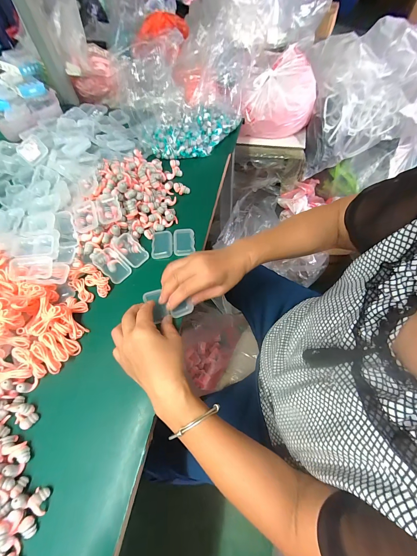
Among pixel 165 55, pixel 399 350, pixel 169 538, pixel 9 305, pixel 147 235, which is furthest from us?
pixel 169 538

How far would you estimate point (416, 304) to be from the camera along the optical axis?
18.8 centimetres

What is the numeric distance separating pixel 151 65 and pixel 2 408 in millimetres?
660

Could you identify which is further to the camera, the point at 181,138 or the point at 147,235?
the point at 181,138

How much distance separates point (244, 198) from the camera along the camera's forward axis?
0.88 meters

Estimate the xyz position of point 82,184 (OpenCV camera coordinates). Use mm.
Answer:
(-221, -155, 450)

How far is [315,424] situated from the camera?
24.4 centimetres

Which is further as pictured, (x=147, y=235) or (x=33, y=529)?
(x=147, y=235)

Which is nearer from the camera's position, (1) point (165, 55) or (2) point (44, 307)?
(2) point (44, 307)

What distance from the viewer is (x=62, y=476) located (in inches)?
10.04

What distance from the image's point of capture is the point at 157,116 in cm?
58.6

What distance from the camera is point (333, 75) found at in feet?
2.29

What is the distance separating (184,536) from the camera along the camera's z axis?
26.44 inches

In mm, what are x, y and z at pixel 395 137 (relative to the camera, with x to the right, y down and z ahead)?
(527, -380, 723)

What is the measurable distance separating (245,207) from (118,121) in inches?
18.30

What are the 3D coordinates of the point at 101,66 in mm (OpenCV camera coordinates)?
(-271, -523, 690)

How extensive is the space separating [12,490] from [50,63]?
0.89 meters

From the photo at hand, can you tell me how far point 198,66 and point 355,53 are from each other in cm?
40.0

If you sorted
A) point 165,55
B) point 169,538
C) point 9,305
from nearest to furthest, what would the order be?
point 9,305 → point 165,55 → point 169,538

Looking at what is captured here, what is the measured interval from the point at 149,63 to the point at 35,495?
73.5 cm

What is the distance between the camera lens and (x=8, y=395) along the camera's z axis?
291mm

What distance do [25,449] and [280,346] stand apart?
0.37 m

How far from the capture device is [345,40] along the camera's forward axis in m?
0.74
